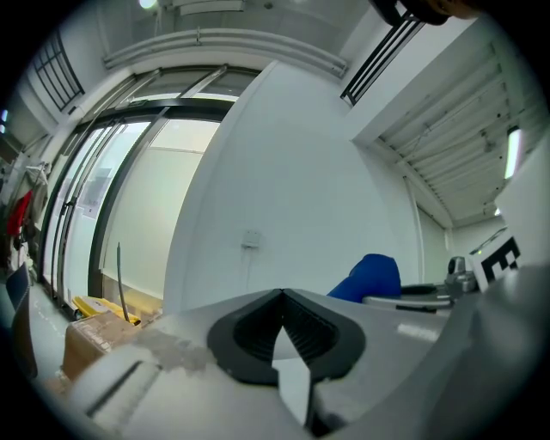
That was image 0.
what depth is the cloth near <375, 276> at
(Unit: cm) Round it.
14 centimeters.
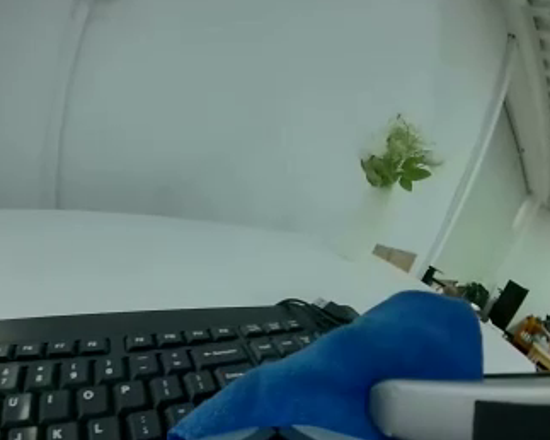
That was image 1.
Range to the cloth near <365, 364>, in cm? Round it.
10 centimeters.
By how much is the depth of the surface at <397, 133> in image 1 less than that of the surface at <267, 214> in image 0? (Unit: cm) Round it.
20 centimeters.
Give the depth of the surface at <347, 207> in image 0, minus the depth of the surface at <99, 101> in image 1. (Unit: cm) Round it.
32 centimeters.
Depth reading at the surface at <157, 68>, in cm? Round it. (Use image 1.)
56 centimeters.
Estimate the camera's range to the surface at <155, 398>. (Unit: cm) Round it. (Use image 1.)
10 centimeters.
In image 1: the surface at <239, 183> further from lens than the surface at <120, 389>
Yes.
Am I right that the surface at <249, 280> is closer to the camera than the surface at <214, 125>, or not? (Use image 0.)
Yes.
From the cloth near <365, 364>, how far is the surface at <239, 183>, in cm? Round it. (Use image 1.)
68 centimeters.
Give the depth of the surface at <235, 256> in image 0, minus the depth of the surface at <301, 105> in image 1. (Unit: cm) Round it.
-19 centimeters.
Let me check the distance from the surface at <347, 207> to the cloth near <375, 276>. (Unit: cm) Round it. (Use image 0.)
80 centimeters.
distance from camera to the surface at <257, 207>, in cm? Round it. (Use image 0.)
66 centimeters.
